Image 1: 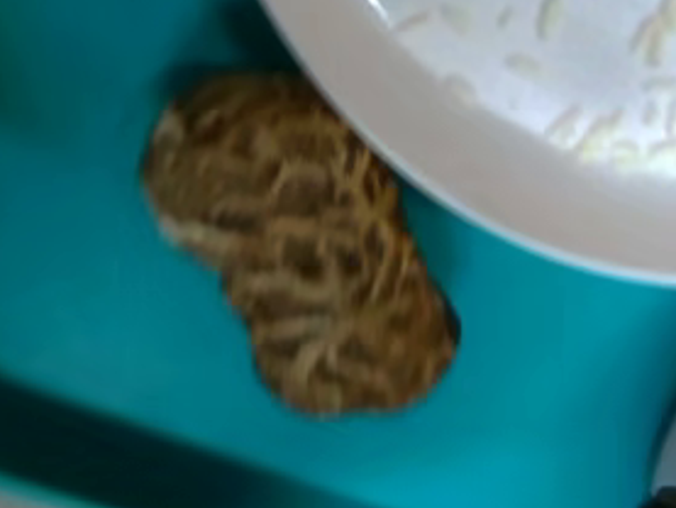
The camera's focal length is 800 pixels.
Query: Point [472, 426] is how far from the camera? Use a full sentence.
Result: From the lens, point [472, 426] is about 16.9 cm away.
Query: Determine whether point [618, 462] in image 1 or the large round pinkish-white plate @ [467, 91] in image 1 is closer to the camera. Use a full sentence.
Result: The nearer to the camera, of point [618, 462] in image 1 and the large round pinkish-white plate @ [467, 91] in image 1, is the large round pinkish-white plate @ [467, 91] in image 1.
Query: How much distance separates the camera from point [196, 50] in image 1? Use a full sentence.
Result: Relative to the camera, point [196, 50] in image 1 sits at a depth of 12.9 cm.
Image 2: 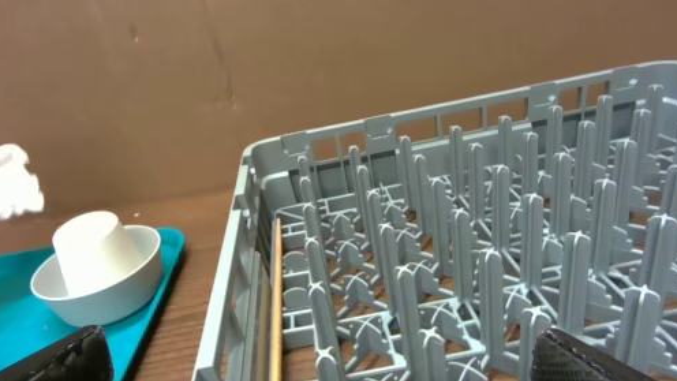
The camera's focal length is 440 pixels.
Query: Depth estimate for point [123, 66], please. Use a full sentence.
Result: Point [123, 66] sits 56.5 cm from the camera.
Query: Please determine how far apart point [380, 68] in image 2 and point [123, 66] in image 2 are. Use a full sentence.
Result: distance from point [380, 68] in image 2 to point [123, 66] in image 2 is roughly 33.5 cm
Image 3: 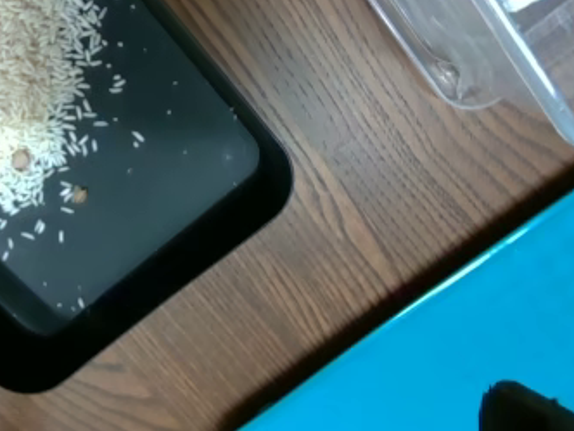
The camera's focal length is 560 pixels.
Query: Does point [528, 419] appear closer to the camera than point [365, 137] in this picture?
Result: yes
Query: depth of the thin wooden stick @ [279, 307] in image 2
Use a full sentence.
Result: The camera is separated from the thin wooden stick @ [279, 307] in image 2 by 36.1 cm.
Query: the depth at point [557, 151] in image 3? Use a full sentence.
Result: Seen from the camera, point [557, 151] in image 3 lies at a depth of 32.0 cm.
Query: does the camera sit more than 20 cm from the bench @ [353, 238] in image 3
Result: yes
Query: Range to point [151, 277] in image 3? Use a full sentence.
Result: Looking through the camera, point [151, 277] in image 3 is about 30.1 cm away.
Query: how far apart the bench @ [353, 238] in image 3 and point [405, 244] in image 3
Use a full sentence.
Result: A straight line from the bench @ [353, 238] in image 3 to point [405, 244] in image 3 would be 3.0 cm long.
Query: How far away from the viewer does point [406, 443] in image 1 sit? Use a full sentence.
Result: The distance between the lens and point [406, 443] in image 1 is 16.9 cm.
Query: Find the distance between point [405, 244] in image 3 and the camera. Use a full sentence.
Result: From the lens, point [405, 244] in image 3 is about 32.5 cm away.
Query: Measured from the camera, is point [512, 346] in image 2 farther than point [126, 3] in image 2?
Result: no
